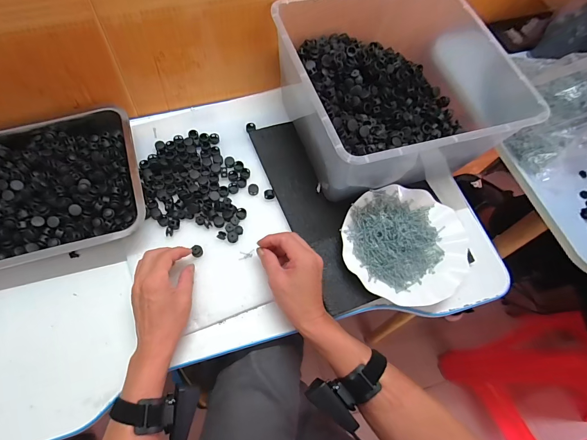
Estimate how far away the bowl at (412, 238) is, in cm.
47.5
